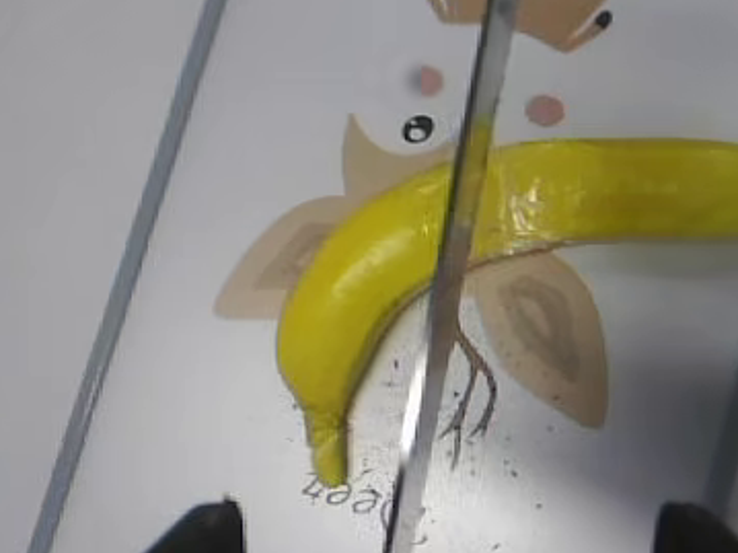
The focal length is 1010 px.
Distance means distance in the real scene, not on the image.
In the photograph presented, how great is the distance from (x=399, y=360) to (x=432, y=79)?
0.320 ft

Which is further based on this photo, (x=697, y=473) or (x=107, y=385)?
(x=107, y=385)

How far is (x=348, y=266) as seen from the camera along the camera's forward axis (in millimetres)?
317

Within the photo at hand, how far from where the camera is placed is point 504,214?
31.1cm

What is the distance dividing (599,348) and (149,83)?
18.8cm

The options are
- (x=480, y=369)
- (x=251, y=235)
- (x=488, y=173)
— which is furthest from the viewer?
(x=251, y=235)

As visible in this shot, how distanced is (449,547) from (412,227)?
0.108m

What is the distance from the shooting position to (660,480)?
32.1 centimetres

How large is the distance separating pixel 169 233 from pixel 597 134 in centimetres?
15.4

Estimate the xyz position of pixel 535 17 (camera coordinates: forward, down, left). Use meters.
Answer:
(0.348, -0.089, -0.057)

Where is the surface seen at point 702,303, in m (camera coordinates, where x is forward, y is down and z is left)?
(0.325, 0.009, -0.109)

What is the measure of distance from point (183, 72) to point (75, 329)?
10.1 centimetres

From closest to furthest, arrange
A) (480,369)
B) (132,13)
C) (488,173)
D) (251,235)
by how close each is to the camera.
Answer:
(488,173)
(480,369)
(251,235)
(132,13)

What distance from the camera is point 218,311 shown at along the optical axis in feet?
1.174

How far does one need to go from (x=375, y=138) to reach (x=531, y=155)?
0.064 meters

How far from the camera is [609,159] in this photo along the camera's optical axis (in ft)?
1.008

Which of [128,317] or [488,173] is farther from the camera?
[128,317]

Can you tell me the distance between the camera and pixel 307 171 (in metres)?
0.356

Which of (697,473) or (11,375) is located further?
(11,375)

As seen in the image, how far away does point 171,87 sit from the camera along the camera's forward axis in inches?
14.71

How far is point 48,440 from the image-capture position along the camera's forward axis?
371mm

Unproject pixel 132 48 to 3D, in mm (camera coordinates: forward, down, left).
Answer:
(380, -83, 86)

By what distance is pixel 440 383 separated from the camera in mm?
338
